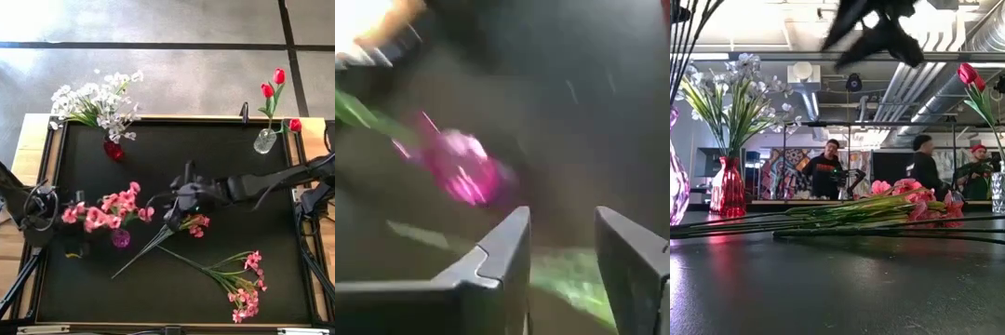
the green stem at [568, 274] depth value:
27 centimeters
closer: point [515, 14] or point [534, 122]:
point [534, 122]
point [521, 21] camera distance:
42 centimeters
